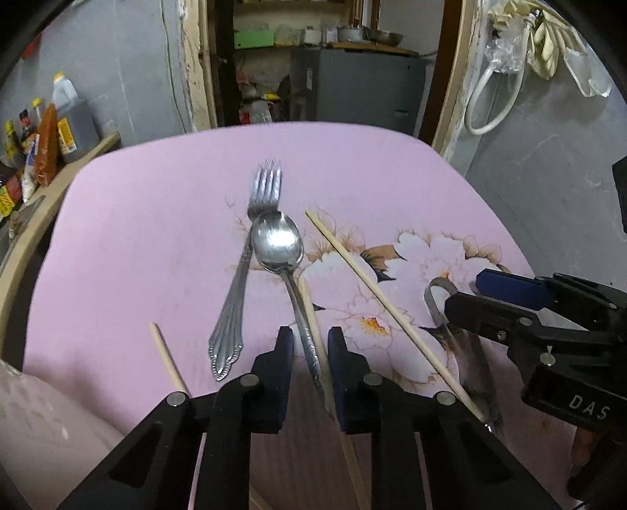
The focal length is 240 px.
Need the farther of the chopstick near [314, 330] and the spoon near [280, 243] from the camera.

the spoon

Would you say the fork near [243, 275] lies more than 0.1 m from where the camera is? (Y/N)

Y

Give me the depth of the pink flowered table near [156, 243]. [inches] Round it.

~6 in

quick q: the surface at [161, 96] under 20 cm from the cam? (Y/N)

N

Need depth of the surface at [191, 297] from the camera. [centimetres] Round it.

~14 cm

